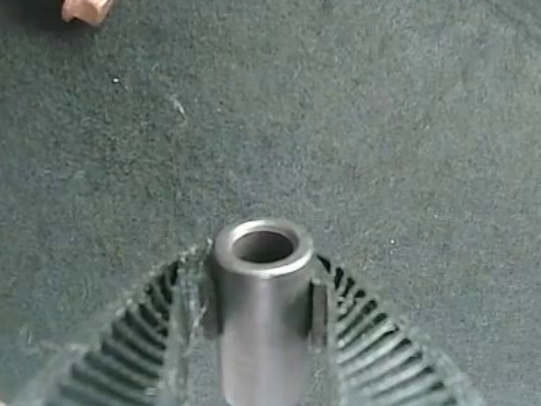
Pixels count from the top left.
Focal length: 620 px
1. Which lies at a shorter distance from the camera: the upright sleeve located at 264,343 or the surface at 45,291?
the upright sleeve located at 264,343
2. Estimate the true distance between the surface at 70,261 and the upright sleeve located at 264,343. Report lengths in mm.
about 89 mm
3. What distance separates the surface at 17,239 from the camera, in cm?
about 18.2 cm
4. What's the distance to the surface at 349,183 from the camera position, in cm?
about 22.2 cm
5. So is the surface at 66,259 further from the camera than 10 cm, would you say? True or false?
true
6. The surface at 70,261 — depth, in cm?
about 18.8 cm
